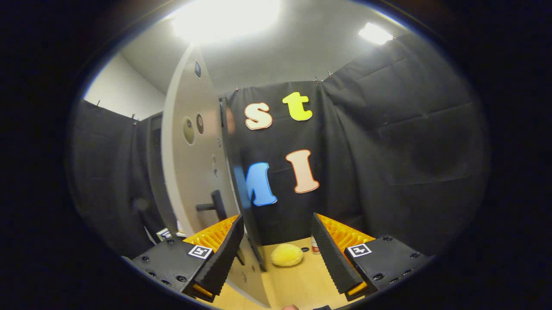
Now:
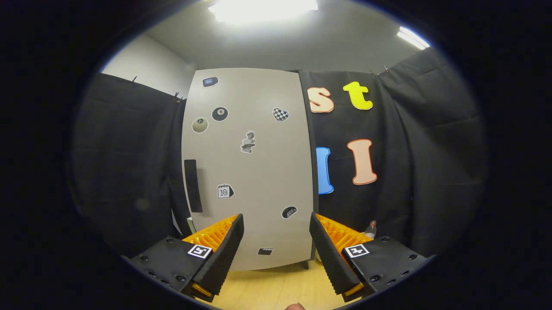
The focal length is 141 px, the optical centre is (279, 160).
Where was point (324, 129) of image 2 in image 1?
[262, 145]
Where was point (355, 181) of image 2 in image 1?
[297, 189]
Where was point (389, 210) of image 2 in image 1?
[340, 214]
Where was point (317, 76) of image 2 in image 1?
[257, 91]
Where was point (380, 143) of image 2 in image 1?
[320, 151]
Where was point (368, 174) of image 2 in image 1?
[310, 182]
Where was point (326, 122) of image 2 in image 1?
[263, 138]
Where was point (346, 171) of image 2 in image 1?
[286, 182]
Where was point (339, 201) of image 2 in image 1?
[284, 210]
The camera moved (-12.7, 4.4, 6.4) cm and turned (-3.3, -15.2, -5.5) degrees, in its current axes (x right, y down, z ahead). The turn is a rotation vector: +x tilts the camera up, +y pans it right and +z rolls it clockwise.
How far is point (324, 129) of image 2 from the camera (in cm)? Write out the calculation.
Same point in image 1: (262, 145)
Lens distortion: too large to triangulate
Estimated depth ~ 77.9 cm
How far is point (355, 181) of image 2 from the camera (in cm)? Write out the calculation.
Same point in image 1: (297, 189)
Lens distortion: too large to triangulate
Estimated depth ~ 71.2 cm
